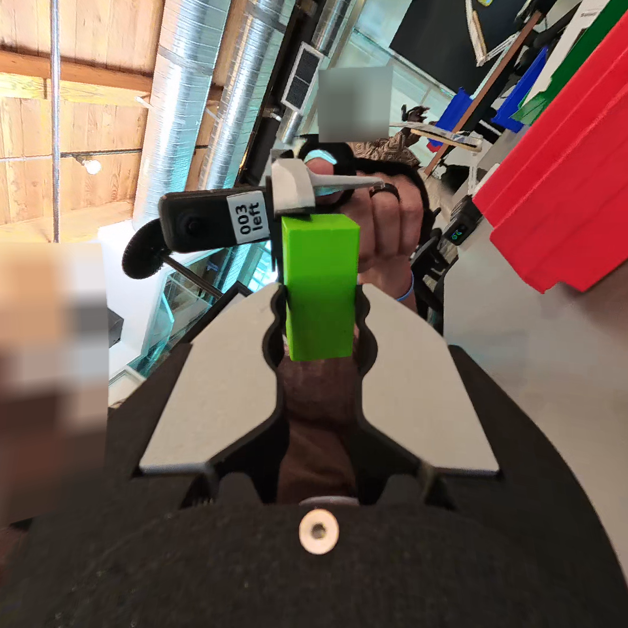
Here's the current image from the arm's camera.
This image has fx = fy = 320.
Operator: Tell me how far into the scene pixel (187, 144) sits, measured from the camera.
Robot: about 3.01 m
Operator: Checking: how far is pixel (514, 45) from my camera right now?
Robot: about 1.37 m
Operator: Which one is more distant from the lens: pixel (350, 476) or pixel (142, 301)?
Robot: pixel (142, 301)
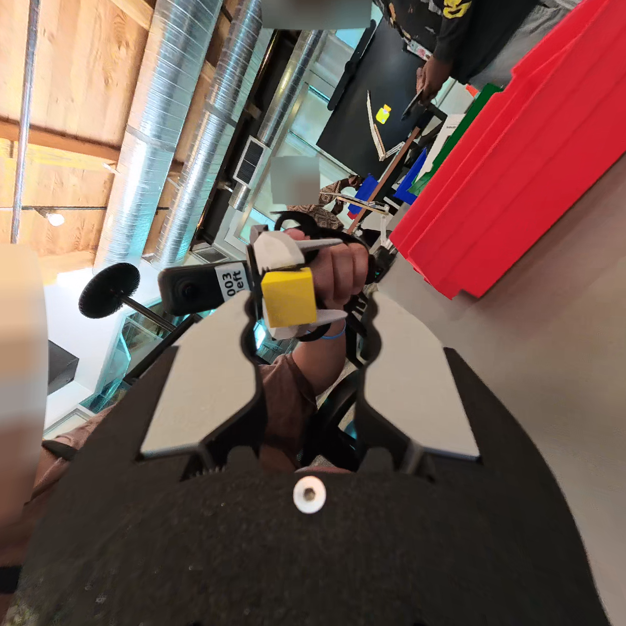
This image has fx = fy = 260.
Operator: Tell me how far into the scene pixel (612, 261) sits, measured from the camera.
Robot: about 0.19 m
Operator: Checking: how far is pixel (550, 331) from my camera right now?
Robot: about 0.20 m
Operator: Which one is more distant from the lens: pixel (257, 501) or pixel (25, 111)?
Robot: pixel (25, 111)
